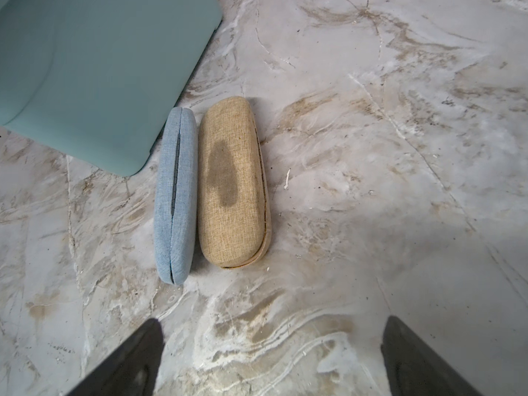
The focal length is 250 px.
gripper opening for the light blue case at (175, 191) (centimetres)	3
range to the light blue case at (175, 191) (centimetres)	21
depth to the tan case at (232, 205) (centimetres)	20
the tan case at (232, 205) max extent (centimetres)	15
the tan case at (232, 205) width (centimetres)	6
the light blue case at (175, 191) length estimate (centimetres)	14
